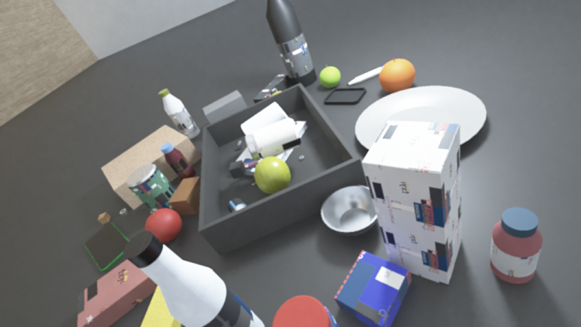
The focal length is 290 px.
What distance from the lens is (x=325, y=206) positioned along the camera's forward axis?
496 mm

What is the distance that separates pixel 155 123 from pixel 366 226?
107.4 cm

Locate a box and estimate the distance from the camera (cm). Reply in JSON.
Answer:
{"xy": [113, 296], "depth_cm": 51.2}

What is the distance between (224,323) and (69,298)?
18.64 inches

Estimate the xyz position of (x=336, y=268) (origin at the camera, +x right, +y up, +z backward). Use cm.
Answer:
(6.9, -15.8, -44.0)

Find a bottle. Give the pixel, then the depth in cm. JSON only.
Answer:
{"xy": [179, 115], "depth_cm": 93.1}

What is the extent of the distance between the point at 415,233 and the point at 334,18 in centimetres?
137.3

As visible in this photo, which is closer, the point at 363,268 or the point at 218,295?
the point at 218,295

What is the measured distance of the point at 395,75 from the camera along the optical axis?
689mm

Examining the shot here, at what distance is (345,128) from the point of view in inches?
27.83

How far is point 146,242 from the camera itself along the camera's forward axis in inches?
10.71

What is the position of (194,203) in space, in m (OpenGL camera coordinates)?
(-0.216, -0.090, -0.659)

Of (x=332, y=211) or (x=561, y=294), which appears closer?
(x=561, y=294)

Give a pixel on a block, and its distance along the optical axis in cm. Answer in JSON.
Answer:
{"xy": [237, 169], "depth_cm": 64.0}

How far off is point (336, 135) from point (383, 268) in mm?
267

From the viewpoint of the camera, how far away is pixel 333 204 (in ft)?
1.672

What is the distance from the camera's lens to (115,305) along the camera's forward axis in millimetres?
503

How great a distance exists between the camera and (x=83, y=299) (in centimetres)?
53.2

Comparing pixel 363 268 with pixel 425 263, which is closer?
pixel 425 263

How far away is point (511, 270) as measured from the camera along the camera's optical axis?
0.333 m
